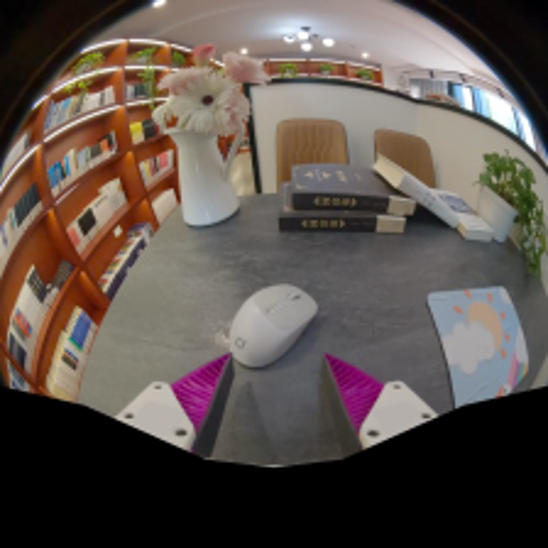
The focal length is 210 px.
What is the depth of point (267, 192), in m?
1.408
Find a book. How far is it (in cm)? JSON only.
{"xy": [287, 218], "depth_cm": 35.2}
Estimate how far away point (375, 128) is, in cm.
100.8
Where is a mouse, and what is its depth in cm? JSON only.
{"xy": [272, 319], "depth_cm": 20.2}
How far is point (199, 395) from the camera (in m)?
0.095
